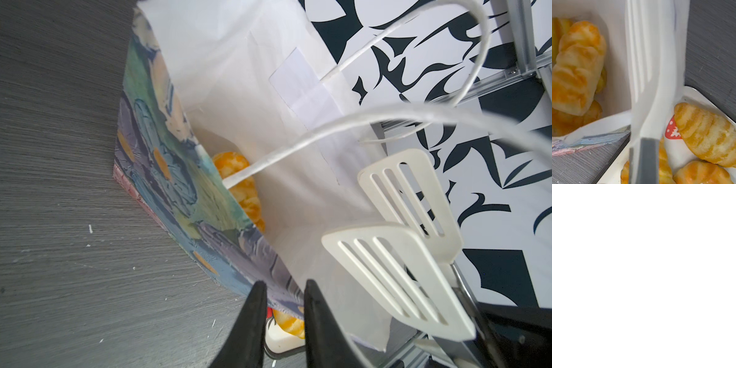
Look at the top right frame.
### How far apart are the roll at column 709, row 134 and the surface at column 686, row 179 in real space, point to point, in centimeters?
Looks like 7.3 cm.

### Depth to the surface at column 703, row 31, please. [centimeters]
The surface at column 703, row 31 sits about 46.4 cm away.

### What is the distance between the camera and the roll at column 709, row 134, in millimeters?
Close to 363 mm.

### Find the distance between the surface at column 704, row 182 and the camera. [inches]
I'd say 14.6 in.

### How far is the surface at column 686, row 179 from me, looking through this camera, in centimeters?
Its depth is about 35.6 cm.

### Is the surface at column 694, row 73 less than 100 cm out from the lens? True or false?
true

